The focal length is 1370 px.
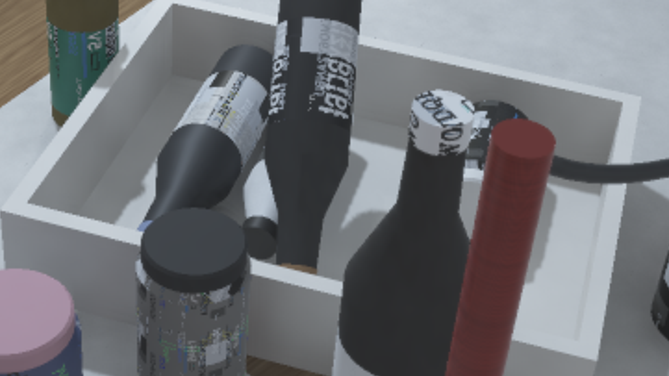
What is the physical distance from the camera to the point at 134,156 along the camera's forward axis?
1.078 metres

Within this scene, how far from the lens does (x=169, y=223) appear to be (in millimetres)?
824

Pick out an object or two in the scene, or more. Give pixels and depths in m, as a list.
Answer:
- jar (191, 317): 0.806 m
- bottle (78, 23): 1.035 m

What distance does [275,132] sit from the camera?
95.1 centimetres

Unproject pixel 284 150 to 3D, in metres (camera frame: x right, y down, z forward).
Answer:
(-0.035, -0.026, 0.941)

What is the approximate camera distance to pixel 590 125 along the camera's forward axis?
1086 millimetres

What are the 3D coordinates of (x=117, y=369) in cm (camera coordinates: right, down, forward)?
(-14.4, 12.0, 90.8)

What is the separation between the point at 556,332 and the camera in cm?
96.5

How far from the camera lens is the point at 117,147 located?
1.074 metres

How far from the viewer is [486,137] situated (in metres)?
1.028

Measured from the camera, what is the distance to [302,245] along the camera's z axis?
0.938m
